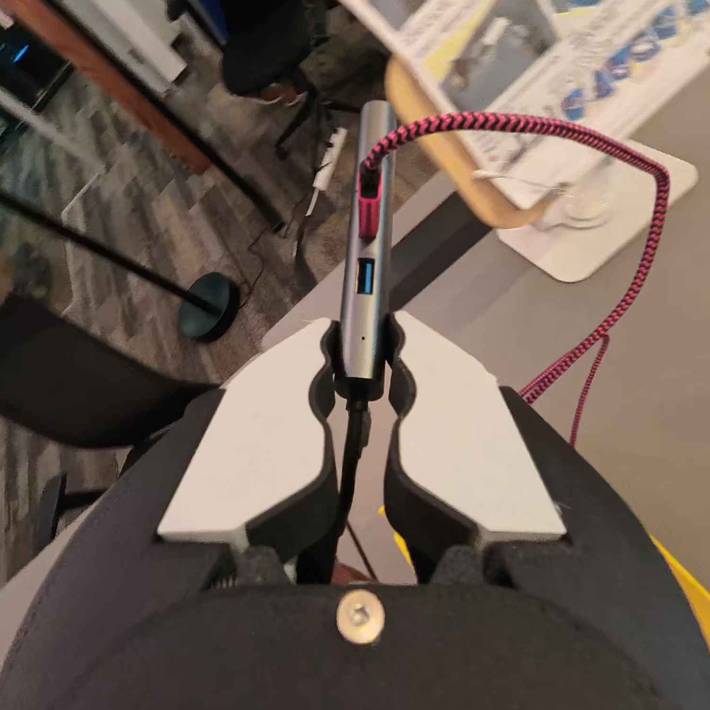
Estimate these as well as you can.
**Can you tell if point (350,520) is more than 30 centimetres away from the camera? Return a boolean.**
True

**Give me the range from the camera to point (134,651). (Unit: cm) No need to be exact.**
~5 centimetres.

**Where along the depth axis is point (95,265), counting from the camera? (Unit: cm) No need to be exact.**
~292 centimetres.

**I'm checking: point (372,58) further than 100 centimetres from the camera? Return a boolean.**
True

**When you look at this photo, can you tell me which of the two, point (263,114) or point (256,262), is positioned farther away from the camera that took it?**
Point (263,114).

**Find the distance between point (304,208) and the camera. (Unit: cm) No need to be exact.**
~196 centimetres.

